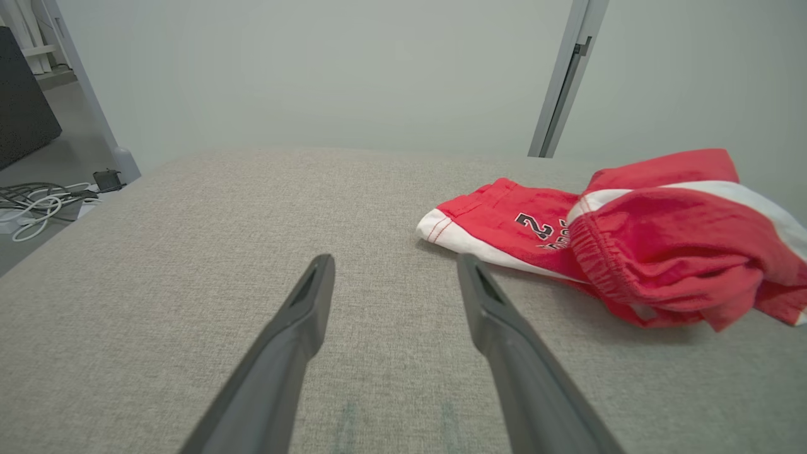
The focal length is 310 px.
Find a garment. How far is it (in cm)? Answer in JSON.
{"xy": [668, 241], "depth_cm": 16.5}
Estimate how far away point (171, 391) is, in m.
0.15
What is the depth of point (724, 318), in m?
0.16
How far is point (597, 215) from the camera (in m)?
0.18
